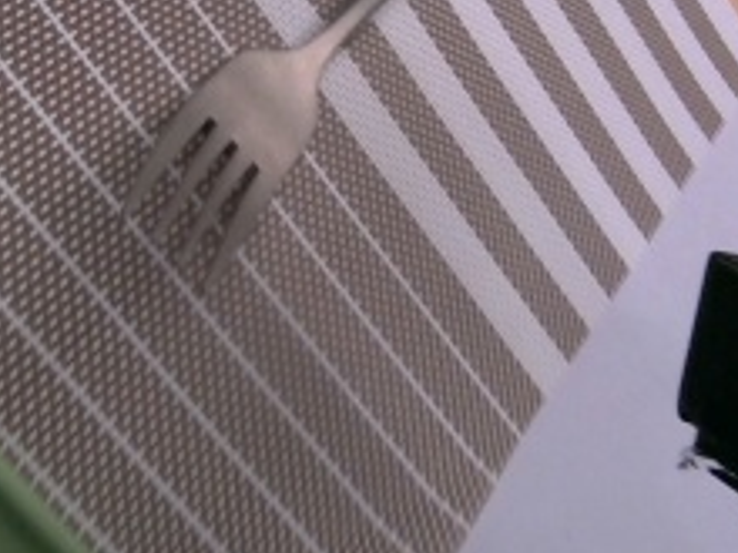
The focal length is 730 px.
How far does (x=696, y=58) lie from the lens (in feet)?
0.76

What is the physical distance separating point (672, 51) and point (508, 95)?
7.5 centimetres

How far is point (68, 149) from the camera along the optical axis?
0.11 m

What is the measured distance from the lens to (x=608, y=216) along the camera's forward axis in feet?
0.64

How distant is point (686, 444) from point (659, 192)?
66 mm

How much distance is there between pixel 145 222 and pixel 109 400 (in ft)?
0.10

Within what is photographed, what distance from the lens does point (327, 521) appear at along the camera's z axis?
13.7 cm

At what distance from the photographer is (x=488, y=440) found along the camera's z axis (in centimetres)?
16.3

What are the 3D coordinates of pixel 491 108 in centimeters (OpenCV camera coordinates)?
(2.8, -3.9, 17.4)

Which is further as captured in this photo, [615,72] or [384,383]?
[615,72]

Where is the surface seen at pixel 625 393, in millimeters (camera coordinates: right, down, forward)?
(62, 28, 193)

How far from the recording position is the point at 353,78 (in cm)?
15.0

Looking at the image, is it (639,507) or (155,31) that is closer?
(155,31)

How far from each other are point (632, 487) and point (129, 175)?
142 mm

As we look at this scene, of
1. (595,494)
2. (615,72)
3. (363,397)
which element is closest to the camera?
(363,397)

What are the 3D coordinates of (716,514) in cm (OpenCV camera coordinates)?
(8.9, 6.2, 20.9)

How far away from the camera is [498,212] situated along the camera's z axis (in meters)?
0.17

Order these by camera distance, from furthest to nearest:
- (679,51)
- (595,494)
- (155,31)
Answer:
1. (679,51)
2. (595,494)
3. (155,31)

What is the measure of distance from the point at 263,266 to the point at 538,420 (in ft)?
0.25

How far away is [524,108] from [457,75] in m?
0.02

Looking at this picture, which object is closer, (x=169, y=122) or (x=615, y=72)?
(x=169, y=122)

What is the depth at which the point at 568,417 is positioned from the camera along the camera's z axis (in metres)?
0.18

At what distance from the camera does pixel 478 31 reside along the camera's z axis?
17.4 centimetres
